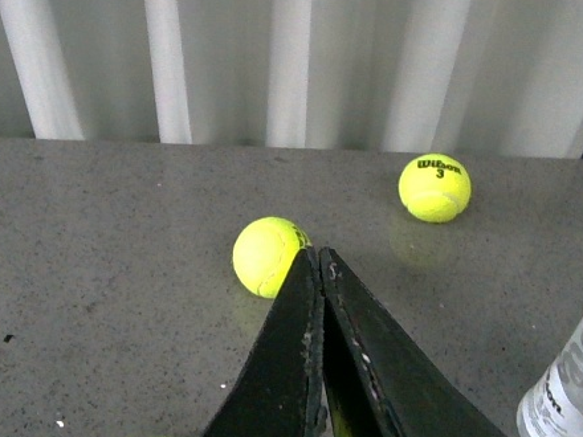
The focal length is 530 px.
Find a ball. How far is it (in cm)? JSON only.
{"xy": [433, 182], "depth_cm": 51.0}
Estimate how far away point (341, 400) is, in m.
0.075
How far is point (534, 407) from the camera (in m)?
0.320
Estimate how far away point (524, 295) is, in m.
0.466
